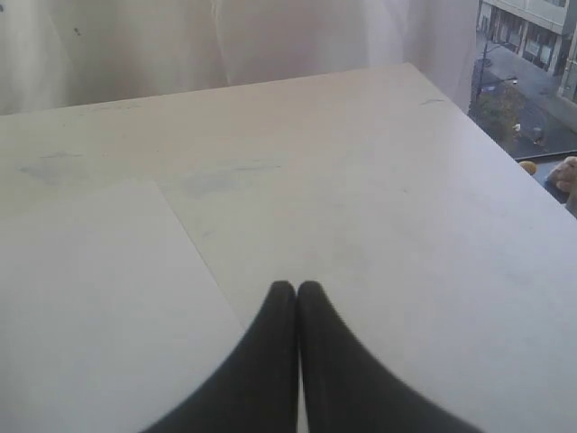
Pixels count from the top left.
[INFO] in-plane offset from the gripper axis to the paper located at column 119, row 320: Left by 5 inches; down by 5 inches.
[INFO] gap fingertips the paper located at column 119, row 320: 10 inches.
